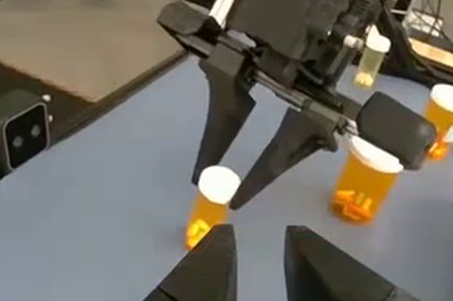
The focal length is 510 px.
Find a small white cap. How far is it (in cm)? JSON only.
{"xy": [220, 179], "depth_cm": 32.7}
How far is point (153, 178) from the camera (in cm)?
42.0
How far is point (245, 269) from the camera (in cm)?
36.5
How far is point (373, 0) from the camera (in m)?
0.277
